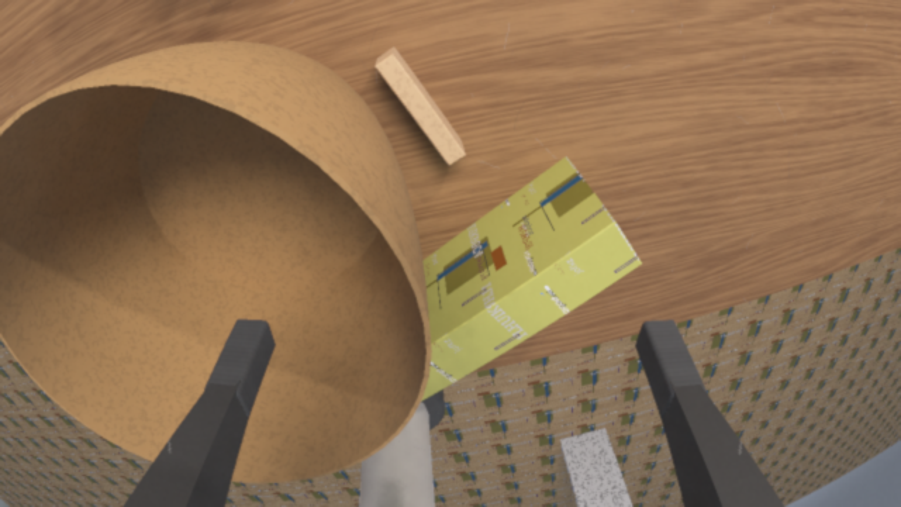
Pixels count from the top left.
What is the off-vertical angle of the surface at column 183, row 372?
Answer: approx. 6 degrees
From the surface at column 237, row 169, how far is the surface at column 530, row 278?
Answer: approx. 7.7 inches
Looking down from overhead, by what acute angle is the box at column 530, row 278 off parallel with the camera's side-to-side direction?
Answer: approx. 39 degrees
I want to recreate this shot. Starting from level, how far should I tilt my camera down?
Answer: approx. 55 degrees
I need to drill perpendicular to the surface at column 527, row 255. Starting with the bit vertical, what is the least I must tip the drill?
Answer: approx. 90 degrees
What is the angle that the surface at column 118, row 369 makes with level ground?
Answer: approx. 87 degrees
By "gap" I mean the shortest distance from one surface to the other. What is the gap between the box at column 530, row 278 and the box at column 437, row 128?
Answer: approx. 2.1 inches
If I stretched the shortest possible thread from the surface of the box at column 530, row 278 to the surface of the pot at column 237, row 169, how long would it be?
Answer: approx. 0.7 inches
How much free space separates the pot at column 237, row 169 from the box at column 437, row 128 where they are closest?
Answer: approx. 0.6 inches
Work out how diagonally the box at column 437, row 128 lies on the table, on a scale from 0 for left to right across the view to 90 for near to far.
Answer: approx. 57 degrees
